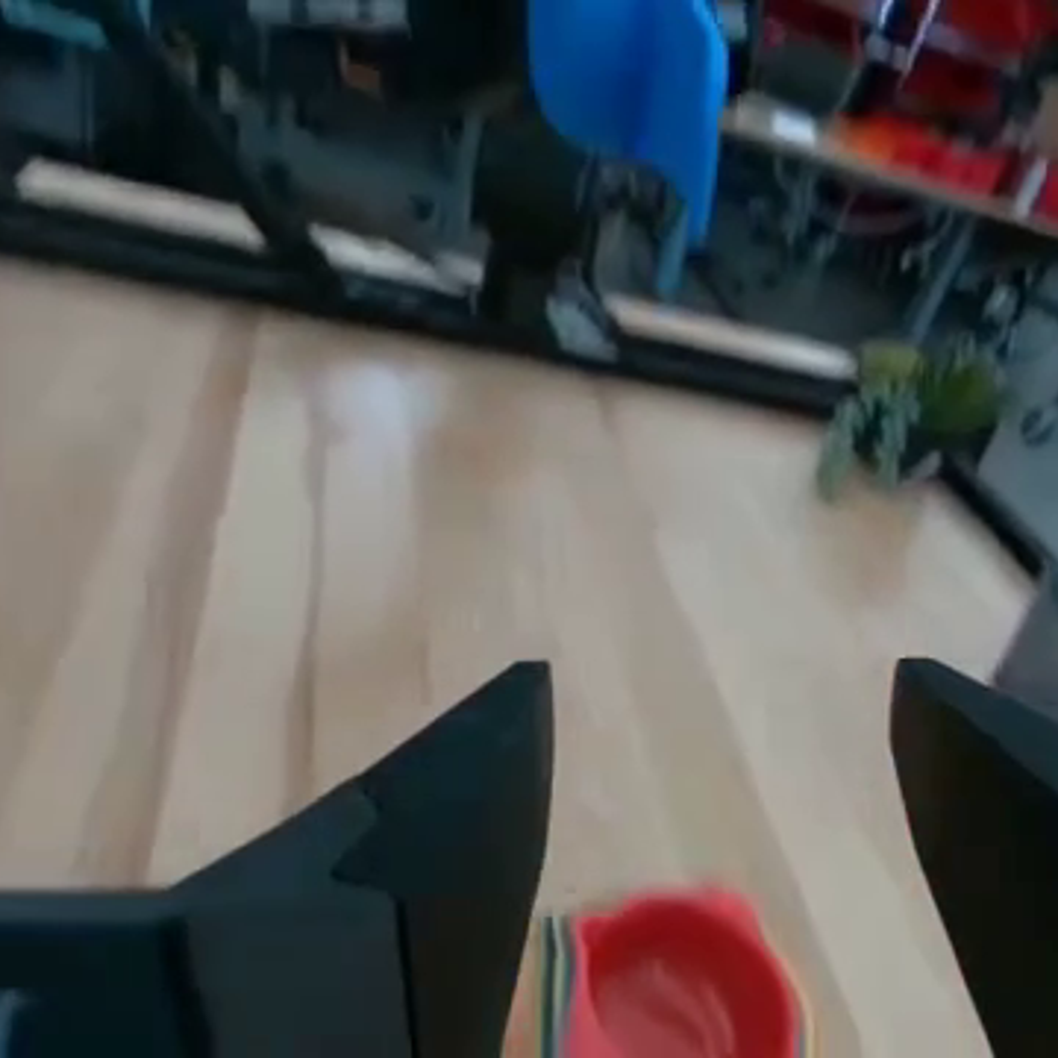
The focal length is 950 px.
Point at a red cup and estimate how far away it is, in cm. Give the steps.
Position in the image: (683, 980)
Edge pixels: (548, 972), (786, 972)
Size in the image = 786 - 548 = 238 px
Actual size ≈ 6.4 cm
Distance from the camera = focal length × actual size / size in the image = 950 × 6.4 / 238 = 25.5 cm
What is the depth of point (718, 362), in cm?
78.3
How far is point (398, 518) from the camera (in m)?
0.491
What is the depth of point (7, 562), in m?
0.381
